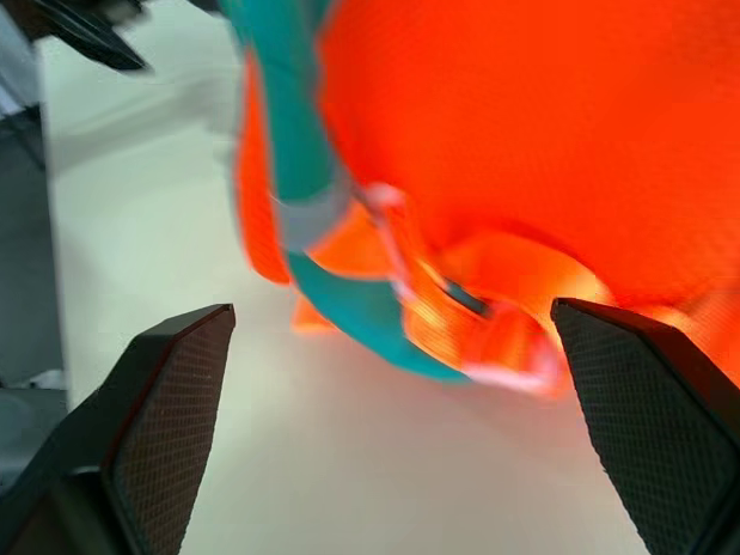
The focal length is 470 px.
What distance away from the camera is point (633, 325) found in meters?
0.079

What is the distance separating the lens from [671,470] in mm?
67

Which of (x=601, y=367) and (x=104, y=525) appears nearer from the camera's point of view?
(x=104, y=525)

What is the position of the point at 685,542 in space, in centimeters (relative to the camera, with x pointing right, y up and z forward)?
(4.3, -3.6, 6.4)

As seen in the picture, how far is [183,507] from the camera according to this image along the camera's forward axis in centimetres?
7.3

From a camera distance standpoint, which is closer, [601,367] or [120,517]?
[120,517]

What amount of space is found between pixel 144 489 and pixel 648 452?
0.238 ft

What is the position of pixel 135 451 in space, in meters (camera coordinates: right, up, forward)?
(-0.030, -0.022, 0.059)

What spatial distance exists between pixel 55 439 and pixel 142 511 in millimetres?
15

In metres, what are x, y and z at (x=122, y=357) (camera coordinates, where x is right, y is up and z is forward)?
(-0.040, -0.013, 0.074)

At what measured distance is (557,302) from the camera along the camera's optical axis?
0.106 meters

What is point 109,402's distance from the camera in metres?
0.064

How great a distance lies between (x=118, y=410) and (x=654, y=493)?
7.8cm

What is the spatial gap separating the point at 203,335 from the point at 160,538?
0.106 feet

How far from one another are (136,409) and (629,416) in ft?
0.245

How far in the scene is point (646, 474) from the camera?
0.073 m

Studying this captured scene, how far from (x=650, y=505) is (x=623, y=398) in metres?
0.016

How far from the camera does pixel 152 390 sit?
2.52 inches

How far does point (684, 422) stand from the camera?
2.56 inches

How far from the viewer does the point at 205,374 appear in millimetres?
83

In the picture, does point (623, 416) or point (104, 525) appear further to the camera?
point (623, 416)
